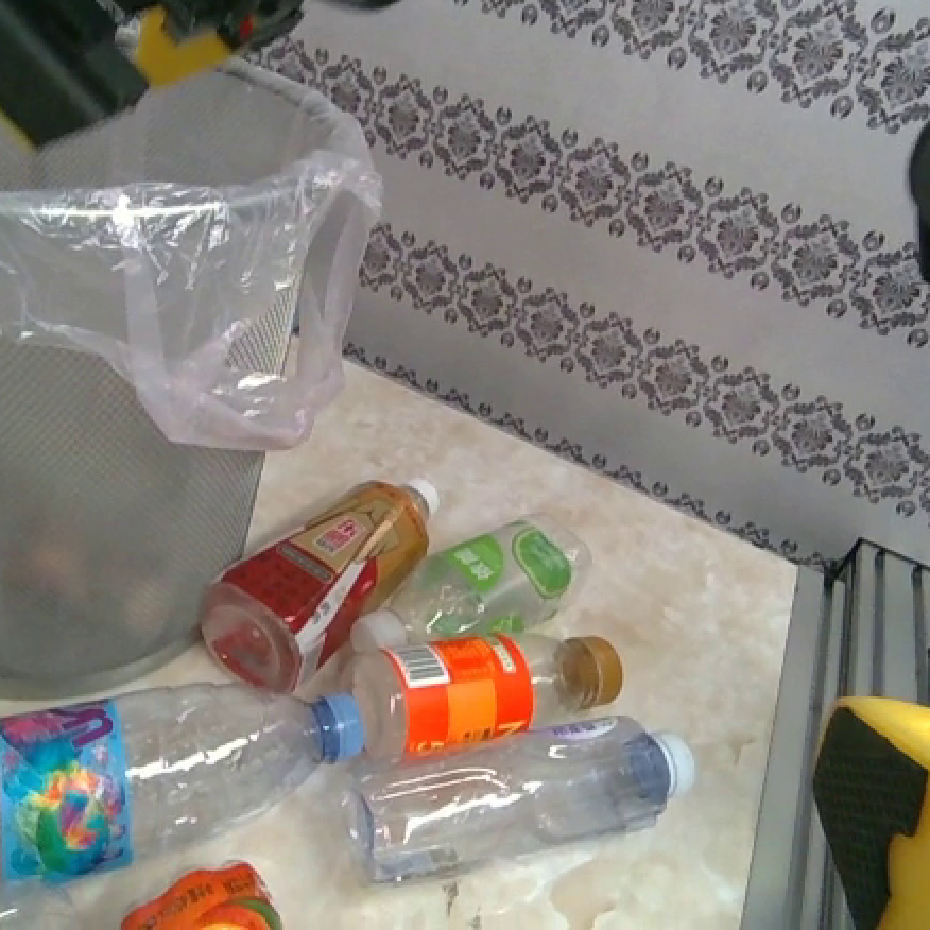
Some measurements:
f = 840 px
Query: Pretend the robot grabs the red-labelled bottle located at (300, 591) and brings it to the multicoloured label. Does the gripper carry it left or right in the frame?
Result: left
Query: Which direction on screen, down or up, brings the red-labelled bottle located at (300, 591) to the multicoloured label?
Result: down
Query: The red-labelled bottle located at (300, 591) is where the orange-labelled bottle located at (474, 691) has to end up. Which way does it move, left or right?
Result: left
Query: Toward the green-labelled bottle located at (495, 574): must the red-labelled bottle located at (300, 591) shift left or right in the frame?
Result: right
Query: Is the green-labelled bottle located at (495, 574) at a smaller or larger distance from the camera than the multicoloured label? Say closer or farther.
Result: farther
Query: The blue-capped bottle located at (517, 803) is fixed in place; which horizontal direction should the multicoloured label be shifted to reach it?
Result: right
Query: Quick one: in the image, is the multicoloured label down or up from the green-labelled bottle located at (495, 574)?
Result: down
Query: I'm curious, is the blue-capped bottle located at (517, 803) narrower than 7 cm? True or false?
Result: true
